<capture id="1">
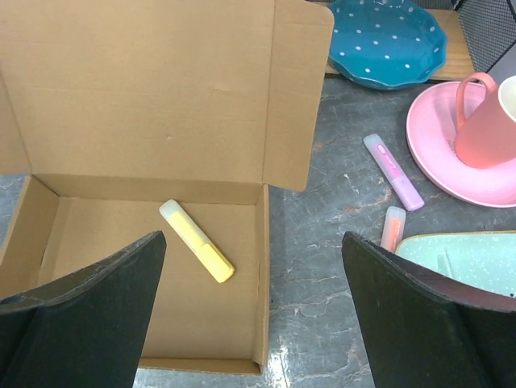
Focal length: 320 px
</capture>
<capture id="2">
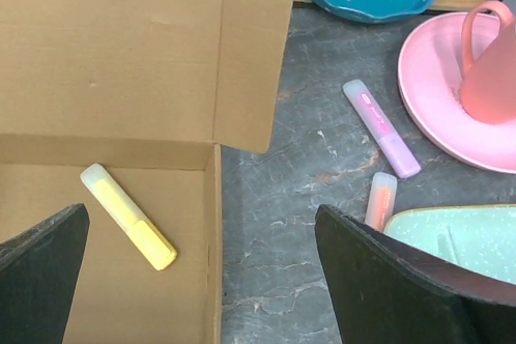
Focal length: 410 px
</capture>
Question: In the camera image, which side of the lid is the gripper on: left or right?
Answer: Right

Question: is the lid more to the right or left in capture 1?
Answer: Left

